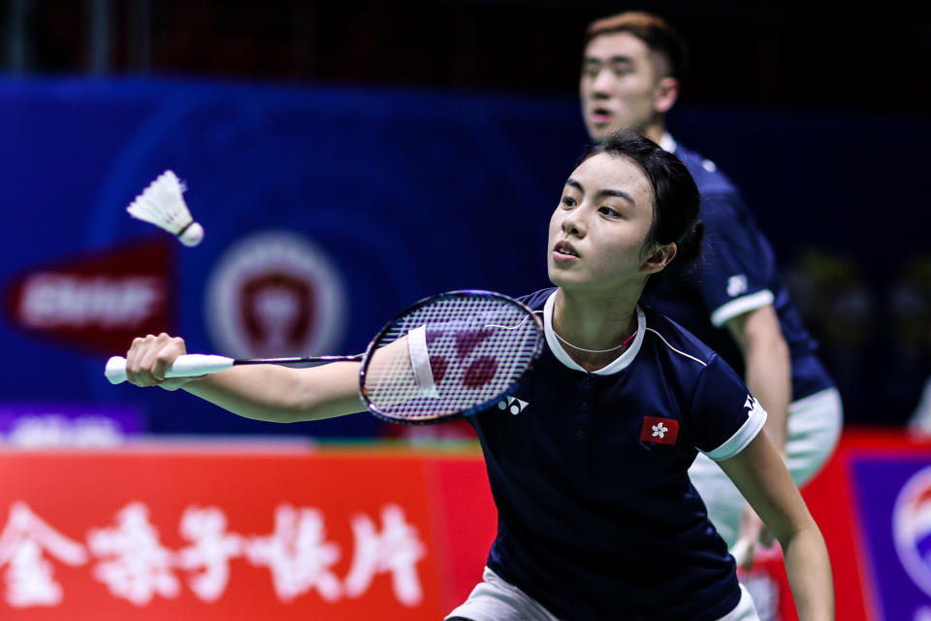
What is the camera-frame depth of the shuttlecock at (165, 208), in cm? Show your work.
Edges: (145, 187), (199, 244)
Physical size across the view ~ 16.9 cm
Apparent size = sqrt((199 - 145)**2 + (244 - 187)**2) = 79 px
Focal length ~ 2430 px
Depth = focal length * physical size / apparent size = 2430 * 16.9 / 79 = 519.8 cm
